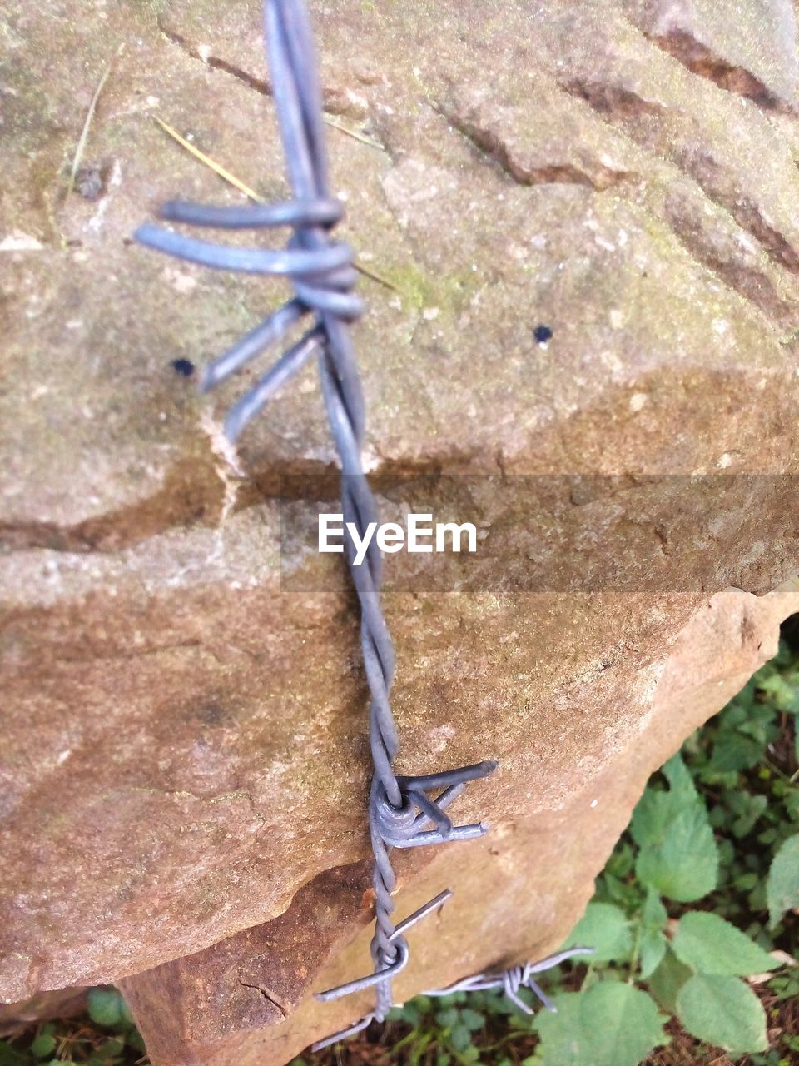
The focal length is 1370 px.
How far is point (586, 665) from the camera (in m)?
0.43
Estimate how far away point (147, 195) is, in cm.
38.4
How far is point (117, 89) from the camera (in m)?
0.40
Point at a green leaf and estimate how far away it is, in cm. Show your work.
Position in the image: (718, 947)
Endpoints: (677, 931), (775, 968)
Apparent span = √((775 - 677)² + (968 - 931)²) = 105 px
True span ≈ 4.5 cm
Distance from the camera = focal length × true span / apparent span = 1370 × 4.5 / 105 = 58.7 cm
